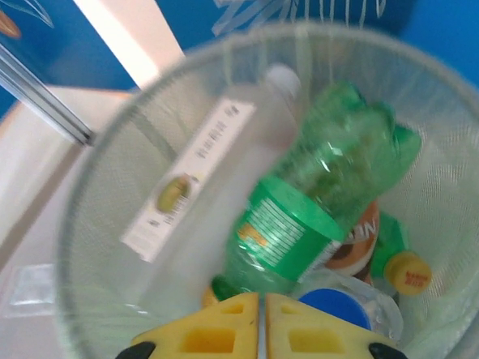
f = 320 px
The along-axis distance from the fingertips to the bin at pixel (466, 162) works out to 97 mm.
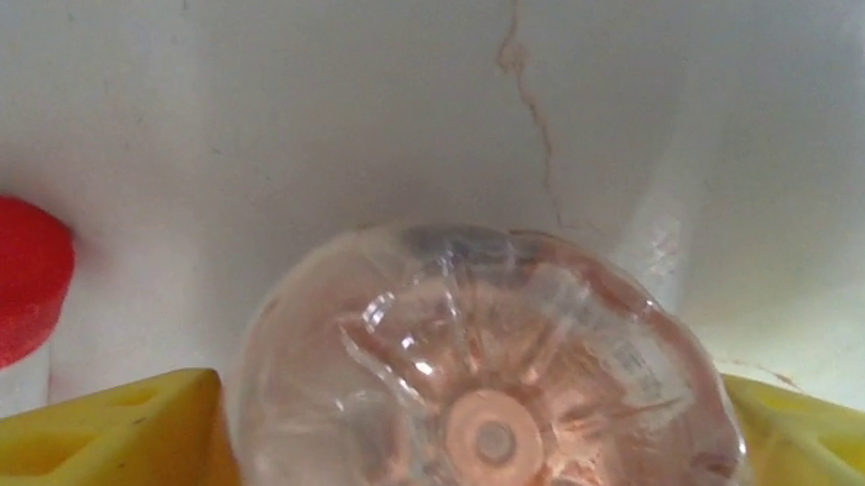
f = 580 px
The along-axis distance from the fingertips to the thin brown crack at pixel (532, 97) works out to 8 mm.
